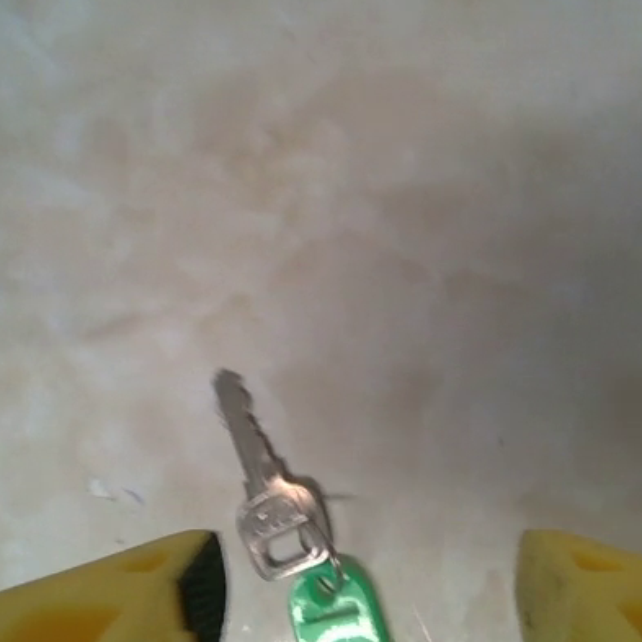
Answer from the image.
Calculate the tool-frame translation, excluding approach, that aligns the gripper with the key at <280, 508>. 2.1 cm left / 3.7 cm down
